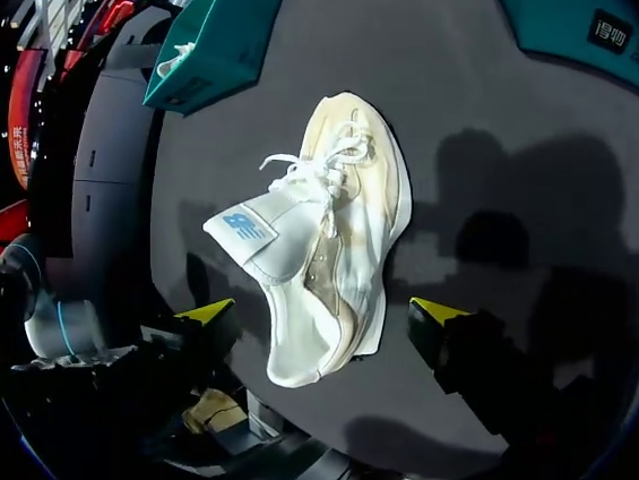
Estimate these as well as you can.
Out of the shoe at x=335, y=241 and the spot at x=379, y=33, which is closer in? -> shoe at x=335, y=241
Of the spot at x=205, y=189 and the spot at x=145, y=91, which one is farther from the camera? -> spot at x=145, y=91
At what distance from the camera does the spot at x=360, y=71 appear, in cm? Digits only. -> 23.8
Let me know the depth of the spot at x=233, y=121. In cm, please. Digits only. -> 39.3
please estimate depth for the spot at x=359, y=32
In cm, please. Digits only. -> 22.9
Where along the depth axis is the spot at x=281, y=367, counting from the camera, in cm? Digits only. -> 19.1
